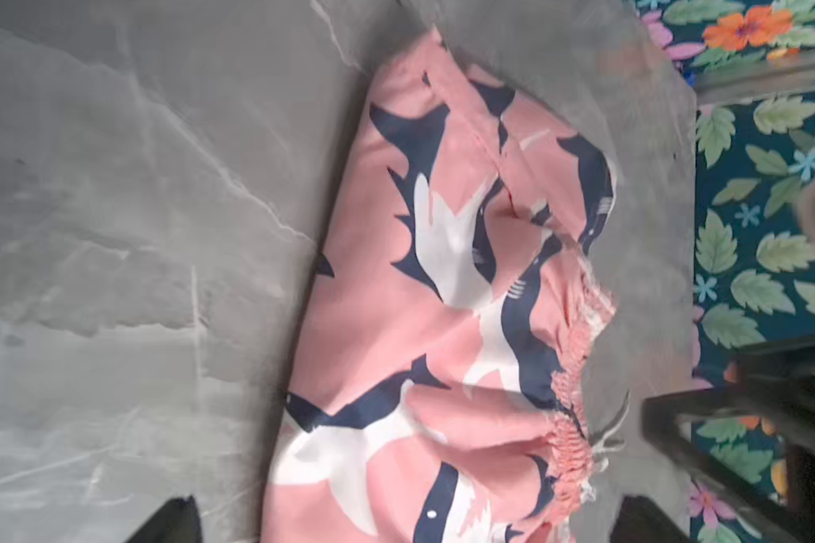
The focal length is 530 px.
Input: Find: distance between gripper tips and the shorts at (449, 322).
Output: approximately 16.1 cm
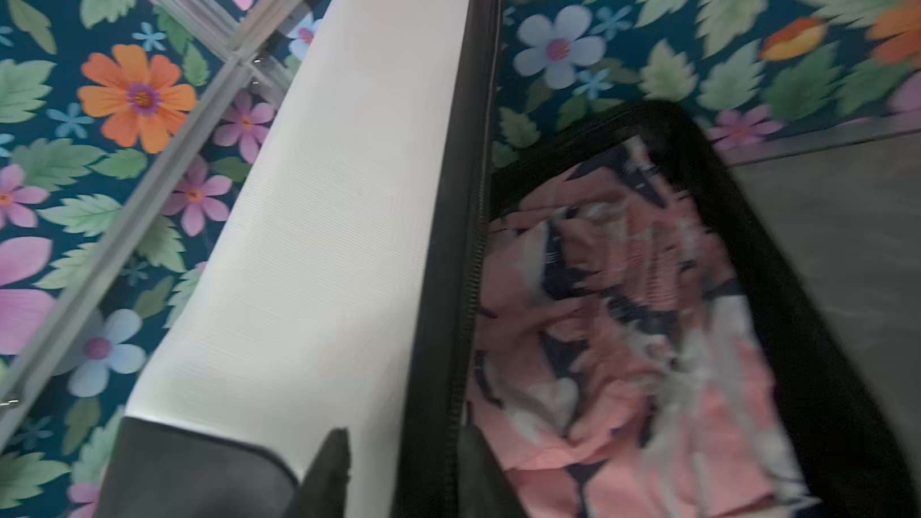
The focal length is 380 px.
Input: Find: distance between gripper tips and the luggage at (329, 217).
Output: approximately 7.5 cm
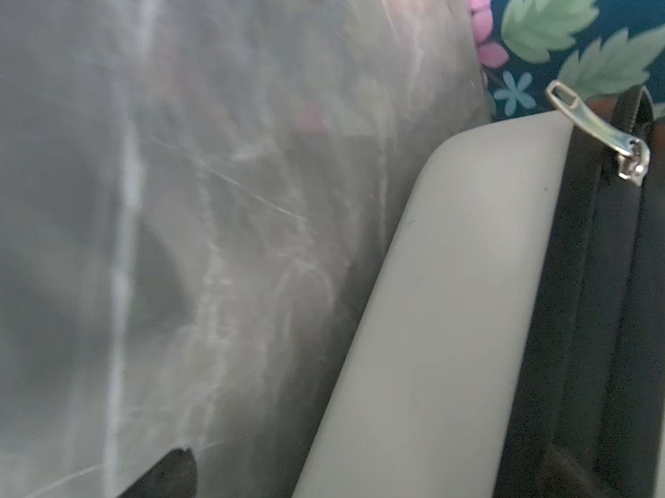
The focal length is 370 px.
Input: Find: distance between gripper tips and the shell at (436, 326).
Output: approximately 5.9 cm
